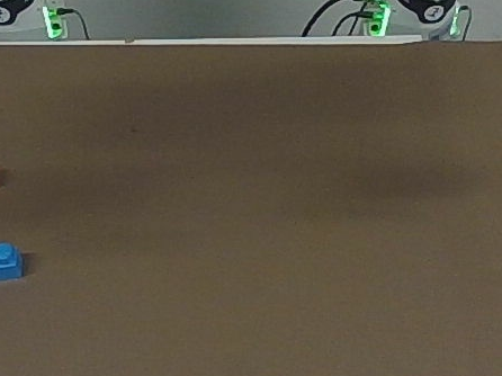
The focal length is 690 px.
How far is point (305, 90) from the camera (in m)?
1.187
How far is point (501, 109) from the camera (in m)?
1.163
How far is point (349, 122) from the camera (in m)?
1.149
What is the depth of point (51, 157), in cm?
109.7
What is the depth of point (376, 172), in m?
1.086
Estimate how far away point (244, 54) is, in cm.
123.9
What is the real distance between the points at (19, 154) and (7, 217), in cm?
11.8
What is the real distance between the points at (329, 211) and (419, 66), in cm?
35.2
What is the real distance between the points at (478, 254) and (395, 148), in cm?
21.7
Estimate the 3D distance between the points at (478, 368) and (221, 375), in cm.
33.7
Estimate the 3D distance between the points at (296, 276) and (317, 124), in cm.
28.5
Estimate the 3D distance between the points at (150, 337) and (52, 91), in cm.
48.0
